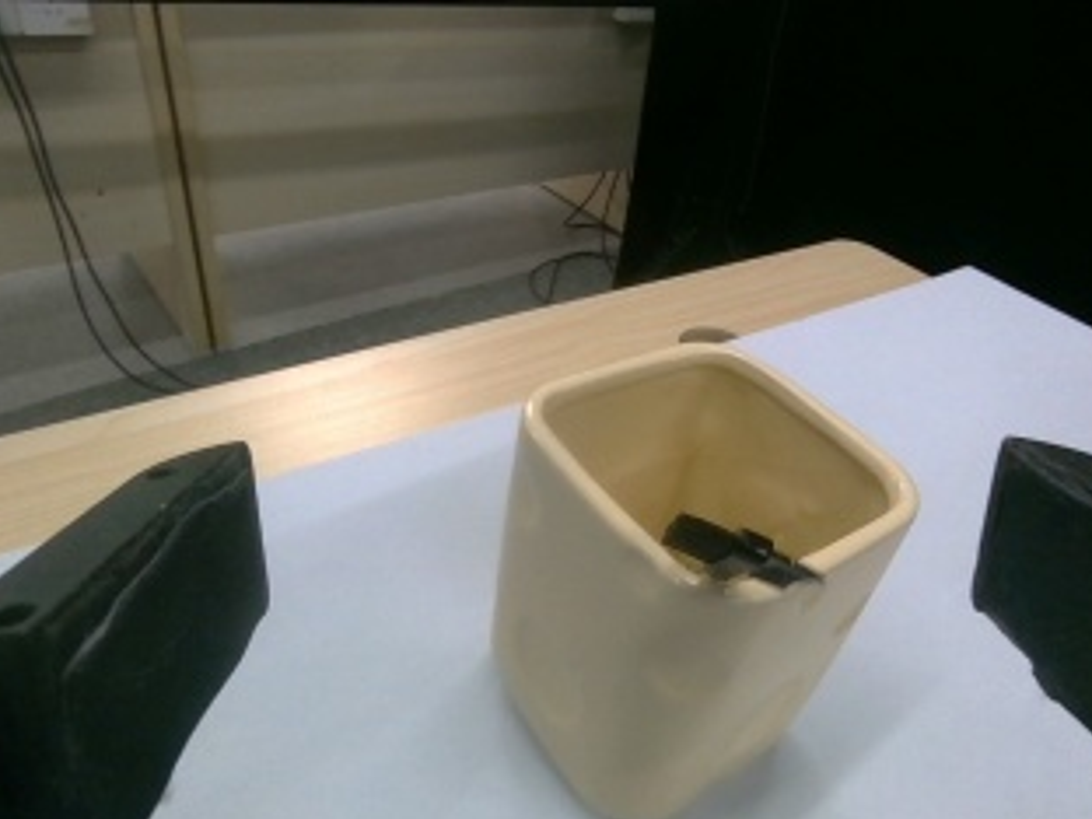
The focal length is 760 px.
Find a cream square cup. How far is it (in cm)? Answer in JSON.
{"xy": [694, 579], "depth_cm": 15.2}
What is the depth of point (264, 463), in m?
0.346
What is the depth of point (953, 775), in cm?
24.6
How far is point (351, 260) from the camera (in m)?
1.617
